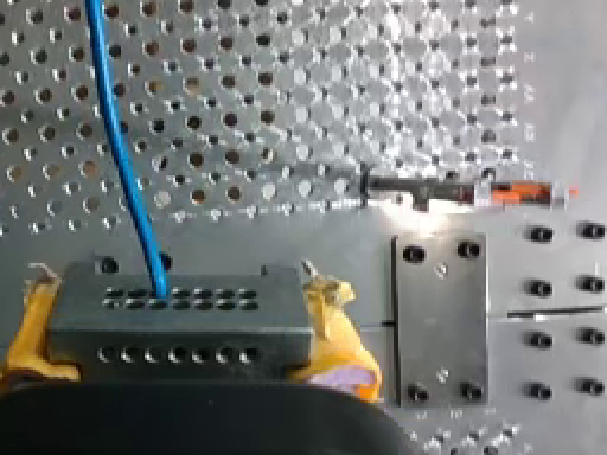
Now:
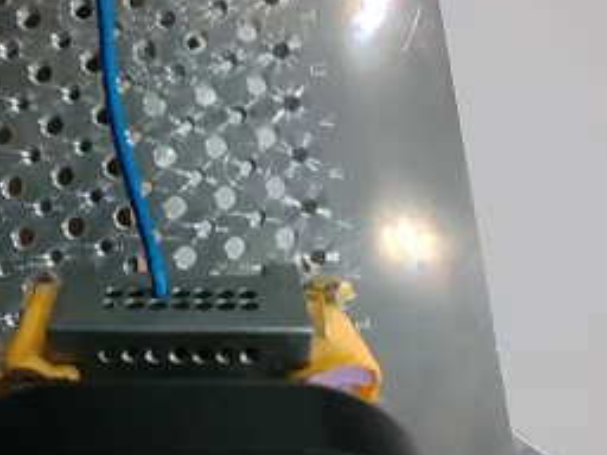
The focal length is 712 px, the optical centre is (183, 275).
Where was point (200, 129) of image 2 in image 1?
out of view
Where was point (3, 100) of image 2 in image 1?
out of view
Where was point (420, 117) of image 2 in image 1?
out of view
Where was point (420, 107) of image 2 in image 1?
out of view
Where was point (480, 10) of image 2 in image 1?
out of view
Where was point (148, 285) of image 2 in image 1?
on the gripper
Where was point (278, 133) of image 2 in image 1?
out of view
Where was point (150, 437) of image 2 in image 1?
on the gripper
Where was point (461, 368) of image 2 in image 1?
[583, 114]
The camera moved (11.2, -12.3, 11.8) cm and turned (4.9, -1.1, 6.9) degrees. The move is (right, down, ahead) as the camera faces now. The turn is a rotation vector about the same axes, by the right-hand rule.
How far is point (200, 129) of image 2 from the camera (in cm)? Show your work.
Same point in image 1: out of view, so can't triangulate
Depth by eye ≈ 27.8 cm
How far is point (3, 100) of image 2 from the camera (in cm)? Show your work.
Same point in image 1: out of view, so can't triangulate
Depth by eye ≈ 27.5 cm
